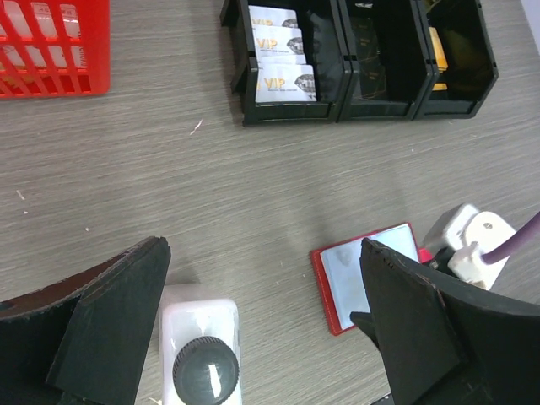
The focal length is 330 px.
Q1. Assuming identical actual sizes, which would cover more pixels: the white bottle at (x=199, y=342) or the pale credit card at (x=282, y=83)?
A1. the white bottle

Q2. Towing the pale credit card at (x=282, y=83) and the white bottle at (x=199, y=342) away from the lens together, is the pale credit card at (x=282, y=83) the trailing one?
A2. no

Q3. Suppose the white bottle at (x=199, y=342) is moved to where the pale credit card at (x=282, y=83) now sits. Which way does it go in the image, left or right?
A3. right

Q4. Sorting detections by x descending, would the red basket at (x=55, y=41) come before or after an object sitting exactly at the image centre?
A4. after

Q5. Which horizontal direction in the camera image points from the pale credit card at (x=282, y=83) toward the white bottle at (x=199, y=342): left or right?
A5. left

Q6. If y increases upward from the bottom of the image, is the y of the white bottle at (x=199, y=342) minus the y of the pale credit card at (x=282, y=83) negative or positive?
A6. negative

